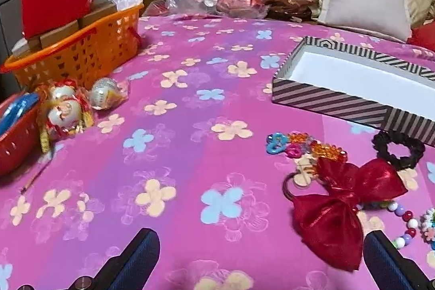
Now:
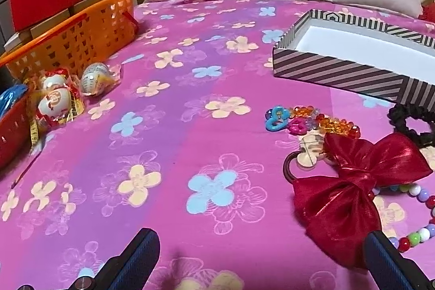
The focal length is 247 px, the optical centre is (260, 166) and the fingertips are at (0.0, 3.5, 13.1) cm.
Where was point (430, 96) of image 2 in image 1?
[410, 124]
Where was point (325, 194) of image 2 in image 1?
[318, 209]
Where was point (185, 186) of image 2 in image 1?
[198, 199]
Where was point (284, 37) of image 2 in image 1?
[283, 66]
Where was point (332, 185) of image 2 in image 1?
[324, 201]
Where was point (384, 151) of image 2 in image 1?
[368, 174]
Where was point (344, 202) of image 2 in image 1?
[333, 215]
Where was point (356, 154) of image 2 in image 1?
[344, 176]
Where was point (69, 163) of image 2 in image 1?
[83, 173]
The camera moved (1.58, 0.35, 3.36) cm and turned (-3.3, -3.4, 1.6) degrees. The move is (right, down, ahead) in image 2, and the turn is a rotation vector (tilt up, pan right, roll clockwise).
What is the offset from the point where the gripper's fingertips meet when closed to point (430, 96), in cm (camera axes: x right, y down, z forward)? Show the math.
Same point in image 1: (410, 124)
Lens distortion: too large to triangulate
Depth by eye: about 21.4 cm
Right of the camera: about 18.4 cm
Down from the camera: about -7.5 cm
From the fingertips = (right, down, depth) - fingertips = (18.4, -7.5, 21.4) - (0.0, 3.5, 13.1) = (18.4, -11.0, 8.3) cm
If I closed now, would that point be between the fingertips? no
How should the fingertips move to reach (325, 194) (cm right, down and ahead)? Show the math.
Same point in image 1: (318, 209)
Lens distortion: small
With the camera's turn undone = (318, 209) rotated by (3.3, 3.4, -1.6) degrees = (334, 193)
Disparity in x = 334 - 325 = 9 px, too small to triangulate
Depth by eye: about 14.5 cm
Right of the camera = (x - centre x) * depth / focal length = (325 - 260) * 14.5 / 247 = 3.8 cm
Down from the camera = (y - centre y) * depth / focal length = (194 - 166) * 14.5 / 247 = 1.6 cm
From the fingertips = (right, down, depth) - fingertips = (3.8, 1.6, 14.5) - (0.0, 3.5, 13.1) = (3.8, -1.9, 1.4) cm
If I closed now, would that point be between the fingertips? no
